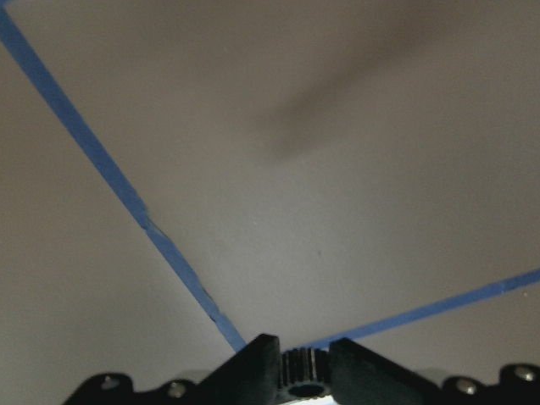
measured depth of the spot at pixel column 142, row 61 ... 16.7 centimetres
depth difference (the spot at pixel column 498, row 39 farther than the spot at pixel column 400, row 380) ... 5.4 centimetres
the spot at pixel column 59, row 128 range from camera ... 18.3 centimetres
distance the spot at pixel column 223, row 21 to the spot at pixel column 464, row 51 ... 10.0 centimetres
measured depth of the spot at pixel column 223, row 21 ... 15.9 centimetres
